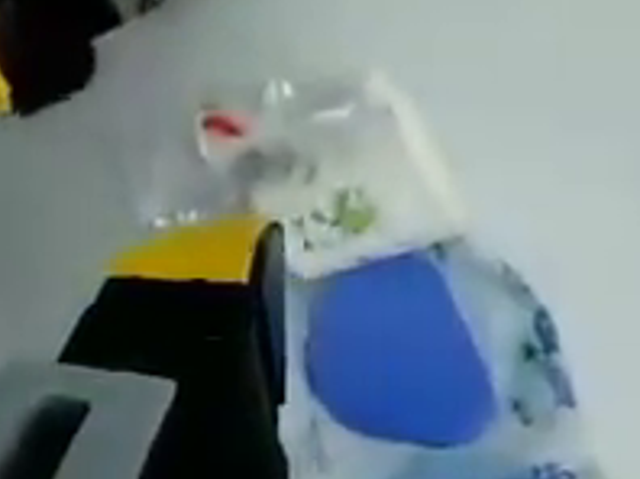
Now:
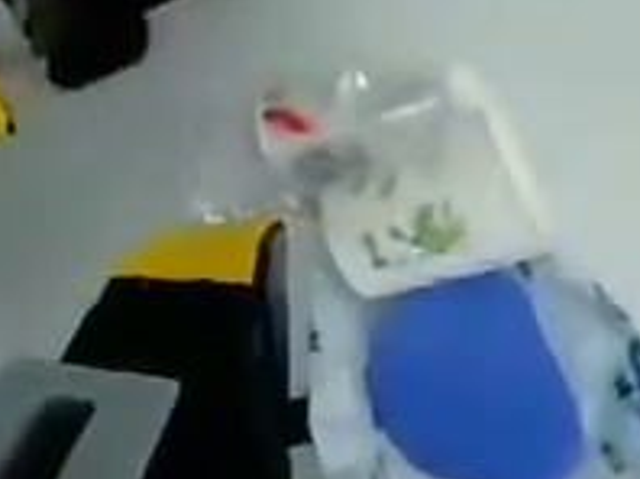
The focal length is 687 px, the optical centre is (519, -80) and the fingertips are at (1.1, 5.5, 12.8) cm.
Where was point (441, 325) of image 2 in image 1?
[365, 301]
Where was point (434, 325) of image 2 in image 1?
[360, 301]
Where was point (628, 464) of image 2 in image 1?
[536, 418]
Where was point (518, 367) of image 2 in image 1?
[434, 336]
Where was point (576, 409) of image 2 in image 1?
[488, 372]
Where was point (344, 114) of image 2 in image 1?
[273, 119]
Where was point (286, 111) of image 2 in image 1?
[221, 119]
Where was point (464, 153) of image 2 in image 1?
[377, 145]
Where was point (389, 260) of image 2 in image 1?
[315, 242]
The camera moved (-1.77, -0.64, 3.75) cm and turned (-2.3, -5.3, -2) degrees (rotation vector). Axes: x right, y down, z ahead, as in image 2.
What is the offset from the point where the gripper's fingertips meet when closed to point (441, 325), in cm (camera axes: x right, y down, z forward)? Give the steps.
Same point in image 1: (365, 301)
Lens distortion: noticeable, but triangulation still works here
With the camera's turn undone = (365, 301) rotated by (2.3, 5.3, 2) degrees = (421, 255)
Shift in y = 255 - 325 = -70 px
Pixels from centre = 255 - (-80) = 335 px
Depth = (focal length * move down - pixels from centre * move ahead) / shift = (687 * (-0.64) - 335 * 3.75) / (-70) = (-439.68 - 1256.25) / (-70) = -1695.93 / (-70) = 24.2 cm
Right of the camera: about -3.2 cm
Down from the camera: about 16.4 cm
From the fingertips = (right, down, depth) - fingertips = (-3.2, 16.4, 24.2) - (1.1, 5.5, 12.8) = (-4.3, 10.9, 11.4) cm
Would closing now pinch that exact spot? no
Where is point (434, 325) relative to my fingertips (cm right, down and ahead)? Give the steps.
Same point in image 1: (360, 301)
Lens distortion: noticeable, but triangulation still works here
With the camera's turn undone = (360, 301) rotated by (2.3, 5.3, 2) degrees = (416, 255)
Shift in y = 255 - 325 = -70 px
Pixels from centre = 255 - (-80) = 335 px
Depth = (focal length * move down - pixels from centre * move ahead) / shift = (687 * (-0.64) - 335 * 3.75) / (-70) = (-439.68 - 1256.25) / (-70) = -1695.93 / (-70) = 24.2 cm
Right of the camera: about -3.5 cm
Down from the camera: about 16.4 cm
From the fingertips = (right, down, depth) - fingertips = (-3.5, 16.4, 24.2) - (1.1, 5.5, 12.8) = (-4.6, 10.9, 11.4) cm
Would closing now pinch that exact spot? no
